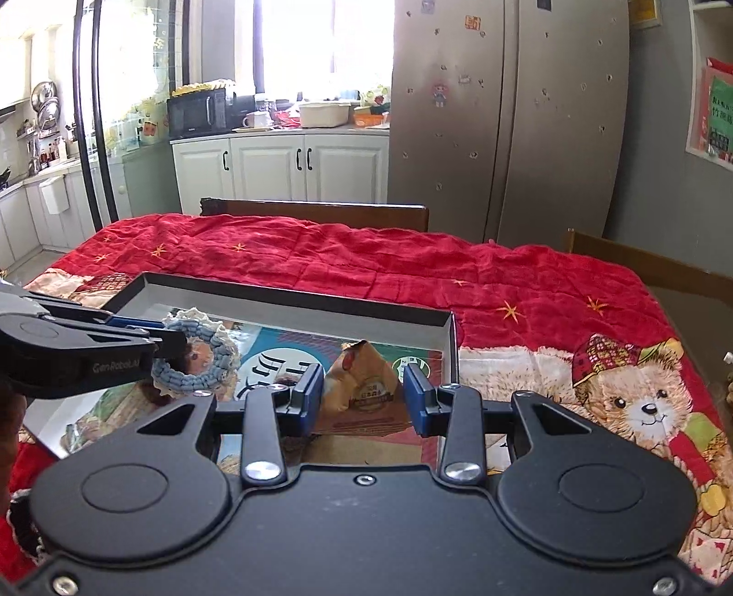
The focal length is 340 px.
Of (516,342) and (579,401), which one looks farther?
(516,342)

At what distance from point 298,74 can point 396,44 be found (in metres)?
1.099

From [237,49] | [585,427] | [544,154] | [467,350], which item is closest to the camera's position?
[585,427]

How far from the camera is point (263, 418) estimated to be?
76mm

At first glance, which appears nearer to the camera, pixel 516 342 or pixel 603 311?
pixel 516 342

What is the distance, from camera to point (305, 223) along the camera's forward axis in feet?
1.637

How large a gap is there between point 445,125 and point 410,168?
0.210 metres

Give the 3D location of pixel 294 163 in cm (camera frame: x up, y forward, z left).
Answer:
(64.5, 164.3, 36.2)

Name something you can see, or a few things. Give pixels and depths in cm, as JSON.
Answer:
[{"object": "crinkly snack packet", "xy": [367, 385], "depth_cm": 12.9}]

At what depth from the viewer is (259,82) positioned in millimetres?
1841

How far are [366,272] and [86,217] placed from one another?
2620mm

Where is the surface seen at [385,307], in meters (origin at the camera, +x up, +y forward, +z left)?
(-0.015, 0.279, -0.016)

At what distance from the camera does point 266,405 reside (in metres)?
0.083

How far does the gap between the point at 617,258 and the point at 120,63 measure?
2376 millimetres

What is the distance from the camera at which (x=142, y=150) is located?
1.625 metres

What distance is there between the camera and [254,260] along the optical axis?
16.21 inches

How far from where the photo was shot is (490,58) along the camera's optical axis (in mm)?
923

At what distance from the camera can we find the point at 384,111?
1560 mm
